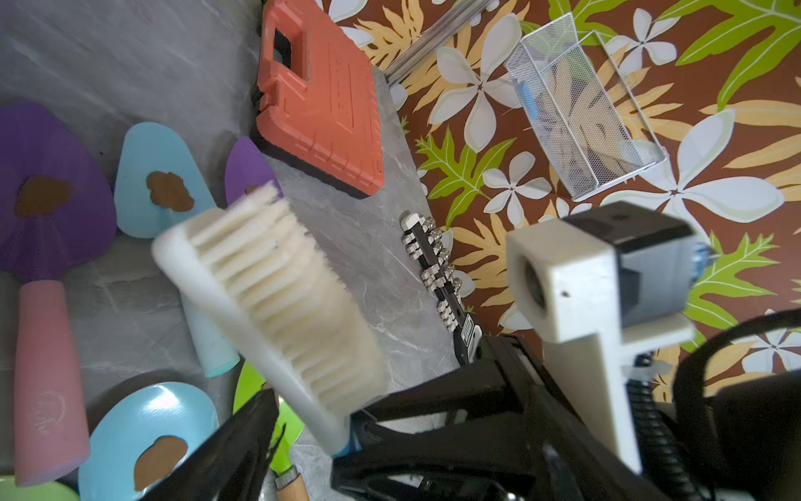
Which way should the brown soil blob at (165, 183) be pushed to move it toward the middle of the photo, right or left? right
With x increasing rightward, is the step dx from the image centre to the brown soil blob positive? no
